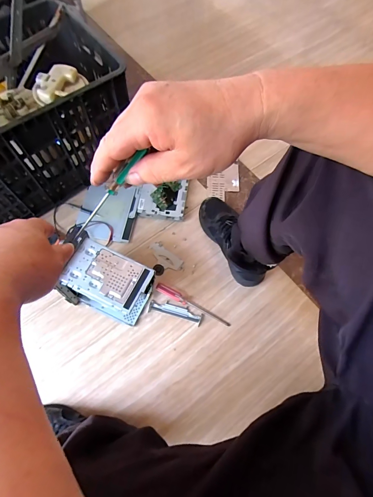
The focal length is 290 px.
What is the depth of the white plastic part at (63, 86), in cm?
63.2
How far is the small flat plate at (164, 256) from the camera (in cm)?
76.3
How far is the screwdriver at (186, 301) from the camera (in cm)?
70.8
